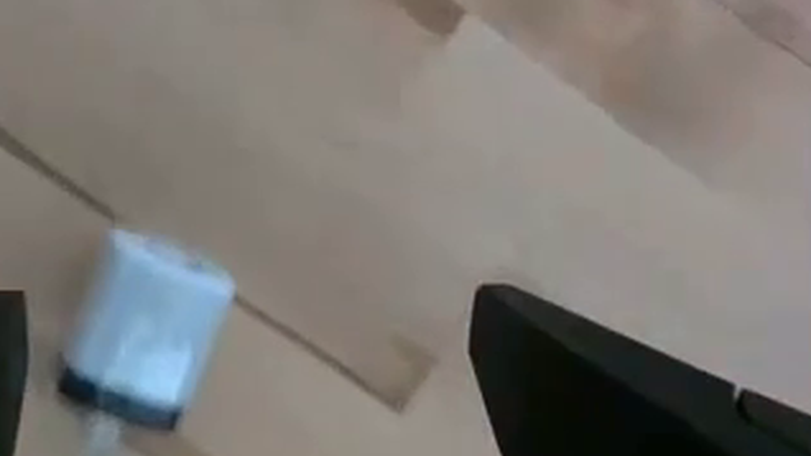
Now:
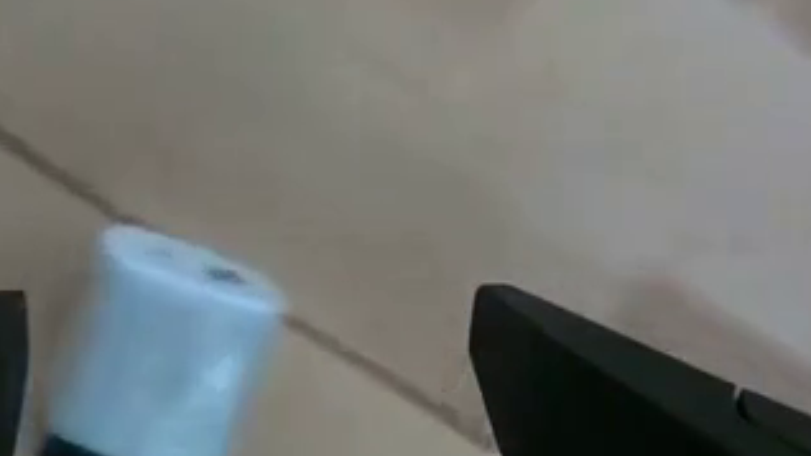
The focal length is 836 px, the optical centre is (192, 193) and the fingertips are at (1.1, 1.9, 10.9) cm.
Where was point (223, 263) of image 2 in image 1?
[188, 256]
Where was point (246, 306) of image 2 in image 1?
[210, 288]
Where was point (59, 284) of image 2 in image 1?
[73, 265]
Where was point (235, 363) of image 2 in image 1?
[200, 328]
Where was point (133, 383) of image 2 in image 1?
[129, 336]
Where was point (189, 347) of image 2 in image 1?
[169, 313]
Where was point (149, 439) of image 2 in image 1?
[137, 379]
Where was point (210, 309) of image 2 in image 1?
[186, 286]
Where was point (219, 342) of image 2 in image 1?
[189, 312]
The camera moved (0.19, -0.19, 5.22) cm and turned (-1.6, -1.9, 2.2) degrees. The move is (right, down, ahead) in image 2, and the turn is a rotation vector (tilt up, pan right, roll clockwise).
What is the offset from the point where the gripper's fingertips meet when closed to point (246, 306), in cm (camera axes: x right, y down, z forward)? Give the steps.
Match in image 1: (210, 288)
Lens distortion: small
Corrected for the turn = (210, 288) rotated by (1.6, 1.9, -2.2) degrees = (241, 263)
Disparity in y = 263 - 306 = -43 px
Pixels from centre = 263 - 193 = 70 px
Depth = (focal length × move down - pixels from centre × move ahead) / disparity = (836 × (-0.19) - 70 × 5.22) / (-43) = (-158.84 - 365.4) / (-43) = -524.24 / (-43) = 12.2 cm
Right of the camera = (x - centre x) × depth / focal length = (246 - 192) × 12.2 / 836 = 0.8 cm
Down from the camera = (y - centre y) × depth / focal length = (306 - 193) × 12.2 / 836 = 1.6 cm
Offset = (right, down, depth) - fingertips = (0.8, 1.6, 12.2) - (1.1, 1.9, 10.9) = (-0.3, -0.3, 1.3) cm
Would closing now pinch that exact spot? maybe
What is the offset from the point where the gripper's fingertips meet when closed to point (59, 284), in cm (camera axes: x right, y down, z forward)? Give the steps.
Match in image 1: (73, 265)
Lens distortion: small
Corrected for the turn = (73, 265) rotated by (1.6, 1.9, -2.2) degrees = (104, 245)
Disparity in x = 104 - 59 = 45 px
Pixels from centre = 104 - 192 = -88 px
Depth = (focal length × move right - pixels from centre × move ahead) / disparity = (836 × 0.19 - (-88) × 5.22) / 45 = (158.84 - (-459.36)) / 45 = 618.2 / 45 = 13.7 cm
Right of the camera = (x - centre x) × depth / focal length = (59 - 192) × 13.7 / 836 = -2.2 cm
Down from the camera = (y - centre y) × depth / focal length = (284 - 193) × 13.7 / 836 = 1.5 cm
Offset = (right, down, depth) - fingertips = (-2.2, 1.5, 13.7) - (1.1, 1.9, 10.9) = (-3.3, -0.4, 2.8) cm
Would closing now pinch that exact spot? no
